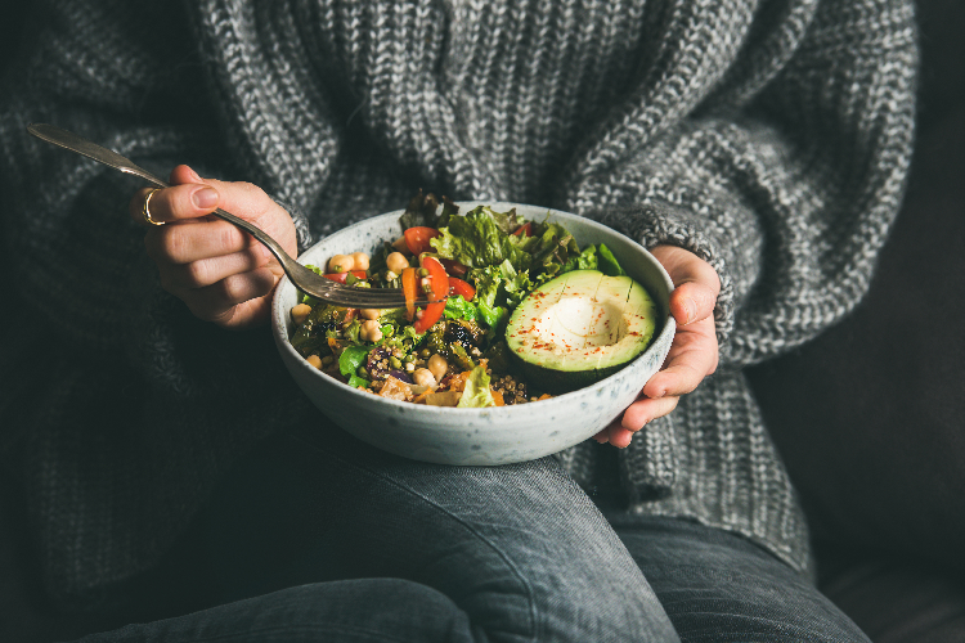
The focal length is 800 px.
depth order the white speckled bowl at column 476, row 422 vs the avocado half at column 580, row 329 - farther:
avocado half
the red tomato slice at column 436, row 295 distance from lens (centimeters):
38.3
larger camera distance point column 241, row 472 or the fork at column 286, row 262:
point column 241, row 472
more remote of point column 609, row 287 and point column 357, row 64:
point column 357, row 64
point column 798, row 21 depth (from camera) (centimeters):
50.5
estimated 3D distance, the red tomato slice at column 436, row 295 to the white speckled bowl at column 476, row 422 (centimeters):
8.4
the fork at column 286, row 262 / the avocado half at column 580, row 329 distance (centimeters):
14.2
